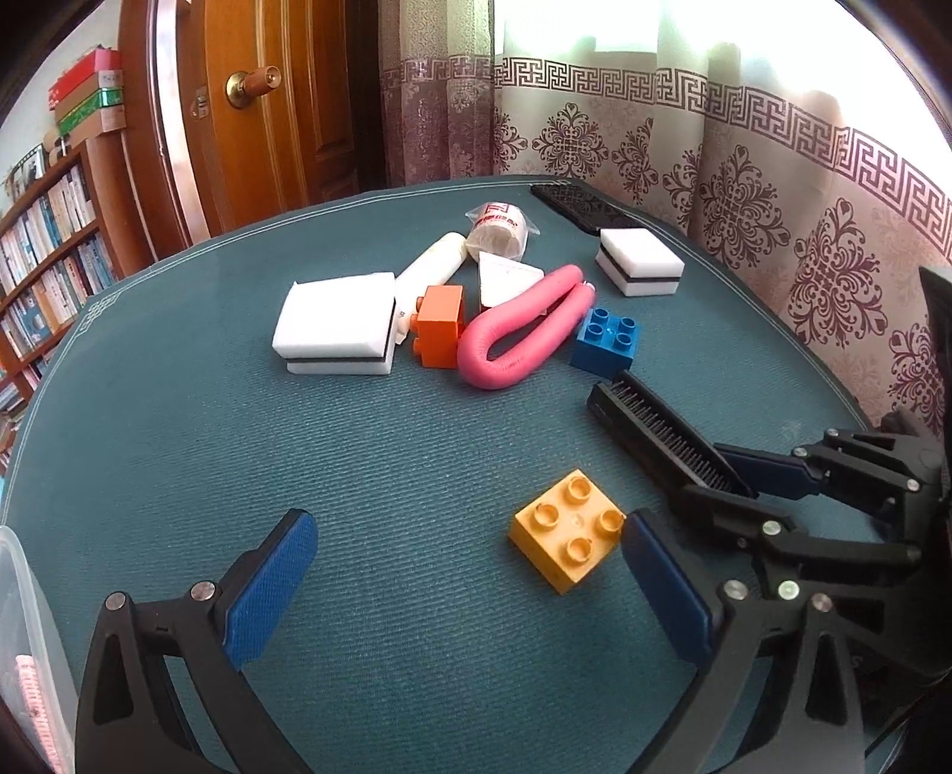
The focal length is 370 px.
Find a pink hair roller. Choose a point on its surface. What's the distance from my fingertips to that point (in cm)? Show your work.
Where the fingertips would meet: pixel (468, 502), depth ≈ 13.1 cm
Pink hair roller: pixel (487, 374), depth ≈ 16.6 cm
Forward = object depth - fingertip depth = 16.6 - 13.1 = 3.5 cm
Right of the fingertips ≈ 0.9 cm
Down from the fingertips ≈ -4.9 cm
Straight-line distance = √(forward² + right² + down²) = √(3.5² + 0.9² + (-4.9)²) = 6.1 cm
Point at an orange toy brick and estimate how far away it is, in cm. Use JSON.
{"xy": [570, 527], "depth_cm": 11.4}
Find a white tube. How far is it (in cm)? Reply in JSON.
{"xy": [444, 256], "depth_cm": 22.6}
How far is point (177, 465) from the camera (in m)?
0.145
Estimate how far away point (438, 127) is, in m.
0.500
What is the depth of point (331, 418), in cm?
16.7
